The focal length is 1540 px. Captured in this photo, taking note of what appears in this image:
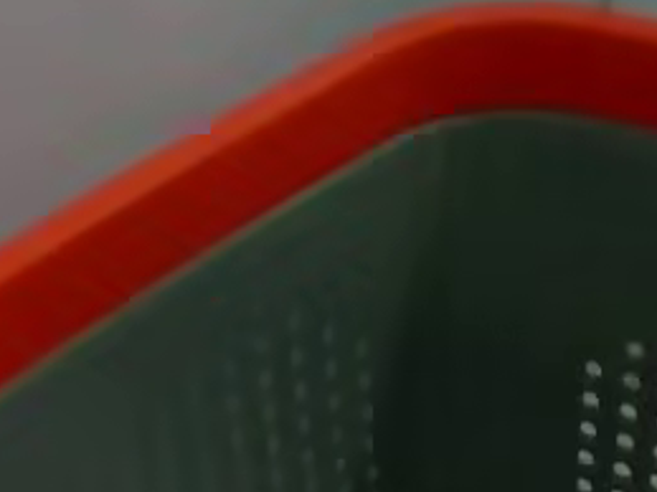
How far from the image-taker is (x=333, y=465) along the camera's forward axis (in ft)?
1.249

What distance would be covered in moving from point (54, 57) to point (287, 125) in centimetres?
5.1

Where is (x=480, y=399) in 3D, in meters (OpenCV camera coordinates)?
(0.039, 0.040, 0.399)

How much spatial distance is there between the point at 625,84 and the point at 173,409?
123mm

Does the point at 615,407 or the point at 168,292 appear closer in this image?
the point at 168,292

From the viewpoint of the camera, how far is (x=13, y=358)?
0.938 ft

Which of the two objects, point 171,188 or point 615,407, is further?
point 615,407

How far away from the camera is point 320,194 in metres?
0.339

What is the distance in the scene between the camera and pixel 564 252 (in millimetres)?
372

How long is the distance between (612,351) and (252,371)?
96 mm

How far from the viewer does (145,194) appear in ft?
0.983

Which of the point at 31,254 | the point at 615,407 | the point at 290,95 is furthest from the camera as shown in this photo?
the point at 615,407

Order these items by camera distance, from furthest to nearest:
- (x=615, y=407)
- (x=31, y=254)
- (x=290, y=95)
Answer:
(x=615, y=407), (x=290, y=95), (x=31, y=254)

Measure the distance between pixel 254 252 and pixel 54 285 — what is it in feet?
0.178

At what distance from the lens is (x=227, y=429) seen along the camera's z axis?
0.343 metres

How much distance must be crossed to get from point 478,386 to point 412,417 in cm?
1.9

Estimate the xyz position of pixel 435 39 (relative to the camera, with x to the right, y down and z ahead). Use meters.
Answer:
(0.024, -0.046, 0.346)

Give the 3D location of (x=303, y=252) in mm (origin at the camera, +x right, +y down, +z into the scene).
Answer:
(-6, 1, 342)

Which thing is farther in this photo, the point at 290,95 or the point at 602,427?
the point at 602,427

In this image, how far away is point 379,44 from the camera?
0.343m

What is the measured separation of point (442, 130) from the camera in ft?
1.176

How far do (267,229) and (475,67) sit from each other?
0.209 ft

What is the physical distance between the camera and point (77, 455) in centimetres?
30.8
